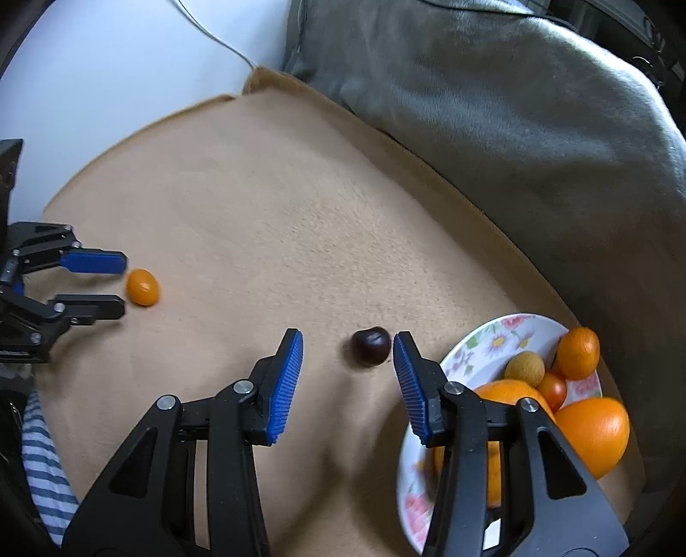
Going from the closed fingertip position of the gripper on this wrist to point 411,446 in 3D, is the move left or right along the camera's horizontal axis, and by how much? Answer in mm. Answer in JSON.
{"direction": "right", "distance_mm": 31}

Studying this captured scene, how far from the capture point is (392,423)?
0.440 ft

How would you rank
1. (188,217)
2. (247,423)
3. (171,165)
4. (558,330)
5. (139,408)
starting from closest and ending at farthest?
(247,423), (139,408), (558,330), (188,217), (171,165)

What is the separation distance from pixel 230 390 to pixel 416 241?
0.536 ft

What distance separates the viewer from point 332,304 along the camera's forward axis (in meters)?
0.168

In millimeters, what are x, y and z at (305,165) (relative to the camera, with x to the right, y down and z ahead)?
(-36, -98, 229)

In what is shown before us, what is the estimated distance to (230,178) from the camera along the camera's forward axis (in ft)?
0.715

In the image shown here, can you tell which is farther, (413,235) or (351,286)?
(413,235)

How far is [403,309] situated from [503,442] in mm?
113

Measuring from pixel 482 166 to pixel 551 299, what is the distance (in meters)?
0.115

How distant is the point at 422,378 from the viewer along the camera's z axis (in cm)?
8.3

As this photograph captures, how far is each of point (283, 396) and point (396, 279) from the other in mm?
118

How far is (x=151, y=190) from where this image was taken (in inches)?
8.10

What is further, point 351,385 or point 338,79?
point 338,79

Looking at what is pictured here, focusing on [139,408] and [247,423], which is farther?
[139,408]

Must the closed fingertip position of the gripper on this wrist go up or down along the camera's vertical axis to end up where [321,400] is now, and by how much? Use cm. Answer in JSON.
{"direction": "down", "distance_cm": 3.7}

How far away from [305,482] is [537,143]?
24.6 cm

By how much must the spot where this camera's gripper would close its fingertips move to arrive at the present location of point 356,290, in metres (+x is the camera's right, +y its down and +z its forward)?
(0.007, -0.025, 0.045)

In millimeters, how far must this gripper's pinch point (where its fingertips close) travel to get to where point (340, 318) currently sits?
36

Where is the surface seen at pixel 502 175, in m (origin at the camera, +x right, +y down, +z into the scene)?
(0.109, -0.067, 0.151)

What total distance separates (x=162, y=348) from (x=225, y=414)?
0.116 meters

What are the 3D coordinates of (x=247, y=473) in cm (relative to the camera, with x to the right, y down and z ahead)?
(-2.3, 4.8, 4.7)

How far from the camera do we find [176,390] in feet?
0.423

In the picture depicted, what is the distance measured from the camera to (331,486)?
113mm

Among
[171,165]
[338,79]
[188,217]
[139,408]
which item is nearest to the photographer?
[139,408]

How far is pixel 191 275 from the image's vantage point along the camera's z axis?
0.169 meters

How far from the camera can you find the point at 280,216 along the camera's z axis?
0.653ft
